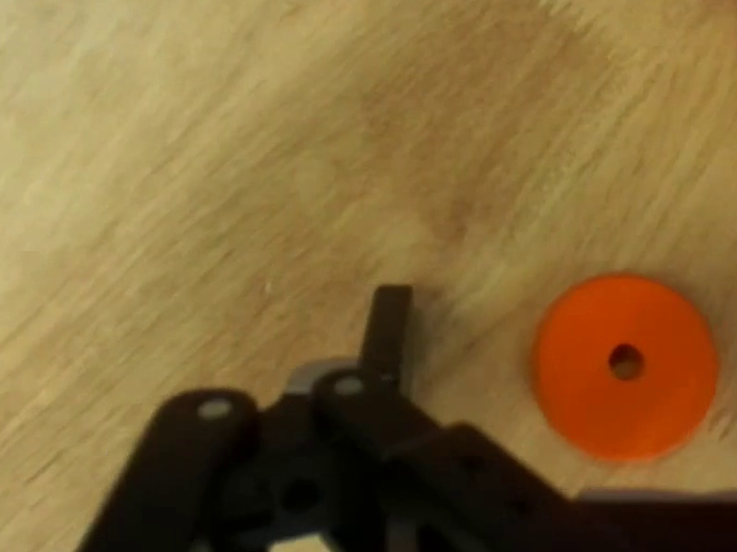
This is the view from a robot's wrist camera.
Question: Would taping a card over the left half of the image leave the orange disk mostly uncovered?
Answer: yes

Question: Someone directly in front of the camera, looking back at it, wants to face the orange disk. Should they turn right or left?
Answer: left

